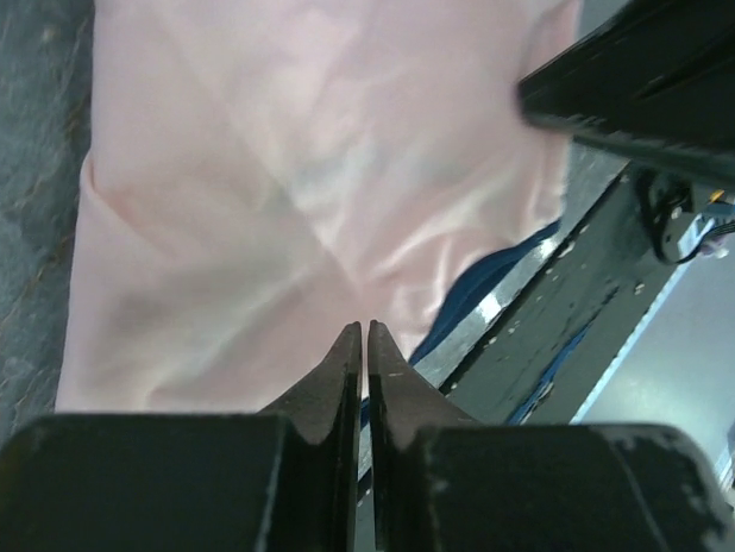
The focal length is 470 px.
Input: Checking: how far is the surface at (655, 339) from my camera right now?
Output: 364 millimeters, roughly.
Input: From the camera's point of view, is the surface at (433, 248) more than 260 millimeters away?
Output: No.
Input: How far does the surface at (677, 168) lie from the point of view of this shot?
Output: Maybe 113 millimeters.
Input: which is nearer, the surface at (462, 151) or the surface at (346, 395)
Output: The surface at (346, 395) is nearer.
